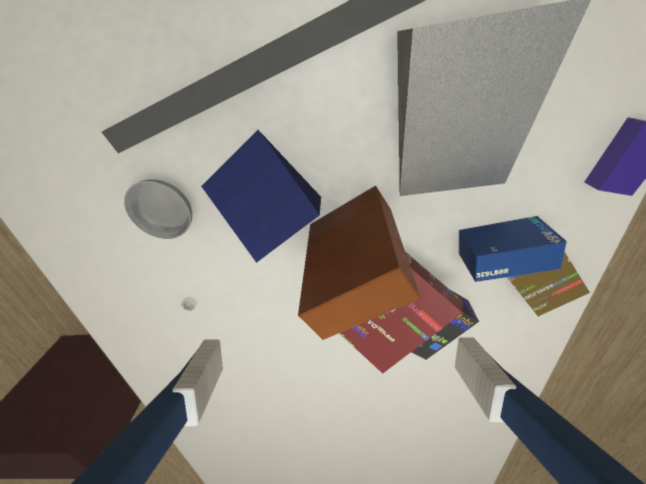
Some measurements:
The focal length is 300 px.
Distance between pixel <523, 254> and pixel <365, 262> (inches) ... 5
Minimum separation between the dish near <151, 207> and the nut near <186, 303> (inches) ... 3
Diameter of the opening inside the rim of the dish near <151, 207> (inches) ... 2
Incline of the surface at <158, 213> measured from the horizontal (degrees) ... 0
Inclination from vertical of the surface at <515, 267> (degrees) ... 90
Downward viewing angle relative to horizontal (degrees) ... 57
